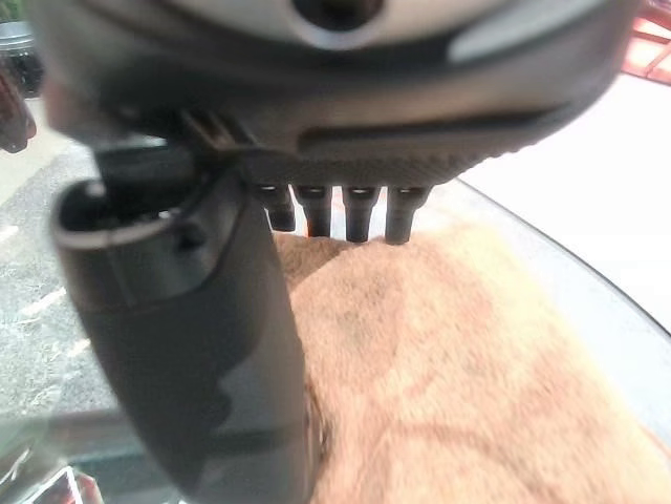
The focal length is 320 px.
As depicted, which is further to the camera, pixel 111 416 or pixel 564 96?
pixel 111 416

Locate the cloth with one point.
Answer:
(473,368)

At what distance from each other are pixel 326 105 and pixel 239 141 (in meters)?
0.02

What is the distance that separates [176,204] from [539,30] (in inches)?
2.25

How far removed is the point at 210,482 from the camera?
0.232 feet

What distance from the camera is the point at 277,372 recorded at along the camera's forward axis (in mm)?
65

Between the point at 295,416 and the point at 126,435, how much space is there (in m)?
0.13

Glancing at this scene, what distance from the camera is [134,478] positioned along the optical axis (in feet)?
0.46

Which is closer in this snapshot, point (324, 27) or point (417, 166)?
point (324, 27)

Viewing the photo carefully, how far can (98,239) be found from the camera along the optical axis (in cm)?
4.2

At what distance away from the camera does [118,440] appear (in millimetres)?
150

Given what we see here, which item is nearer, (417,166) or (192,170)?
(192,170)

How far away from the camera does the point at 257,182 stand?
7.3 centimetres

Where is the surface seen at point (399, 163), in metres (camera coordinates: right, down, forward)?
(0.015, -0.022, 0.072)

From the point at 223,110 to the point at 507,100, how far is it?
4.5 cm

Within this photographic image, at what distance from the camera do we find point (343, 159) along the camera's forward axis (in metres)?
0.06

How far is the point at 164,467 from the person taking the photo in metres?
0.06

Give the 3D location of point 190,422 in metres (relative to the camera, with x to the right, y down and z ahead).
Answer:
(-0.028, 0.031, 0.060)
